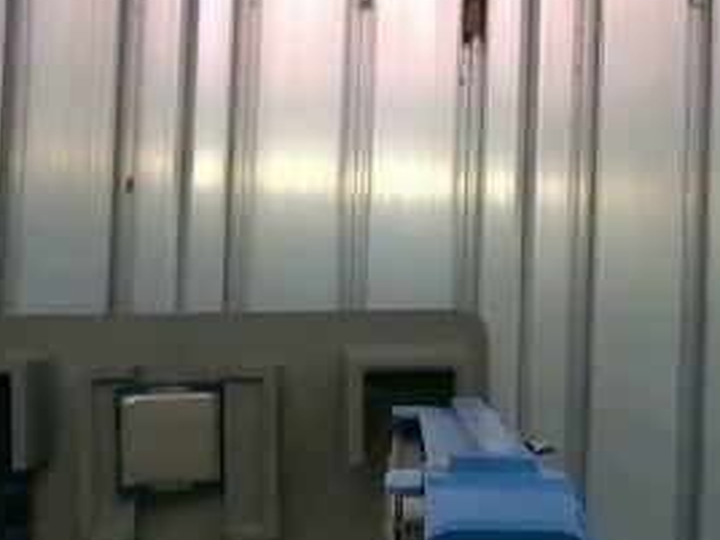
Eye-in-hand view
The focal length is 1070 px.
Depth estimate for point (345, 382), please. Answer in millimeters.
329

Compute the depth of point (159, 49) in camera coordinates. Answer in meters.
0.379

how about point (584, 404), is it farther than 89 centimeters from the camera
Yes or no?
No

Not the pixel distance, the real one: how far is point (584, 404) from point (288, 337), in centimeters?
10.6

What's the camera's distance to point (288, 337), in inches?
14.3

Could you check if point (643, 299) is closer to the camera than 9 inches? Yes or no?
No

